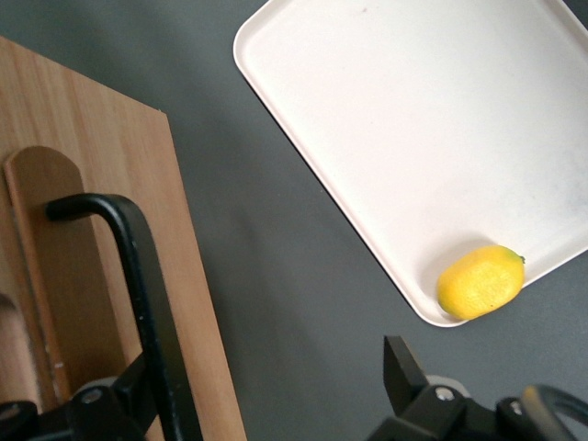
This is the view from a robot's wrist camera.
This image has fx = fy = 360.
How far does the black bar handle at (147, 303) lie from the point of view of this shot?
I'd say 0.113 m.
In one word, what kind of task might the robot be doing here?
Manipulation
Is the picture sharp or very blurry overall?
Fairly sharp overall
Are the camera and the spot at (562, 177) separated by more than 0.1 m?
Yes
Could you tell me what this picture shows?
A lemon sits at the corner of a pale tray on a dark grey surface, with a wooden object with a black handle on the left and black gripper parts along the bottom edge.
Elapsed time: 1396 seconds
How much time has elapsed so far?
The elapsed time is 1396 seconds.
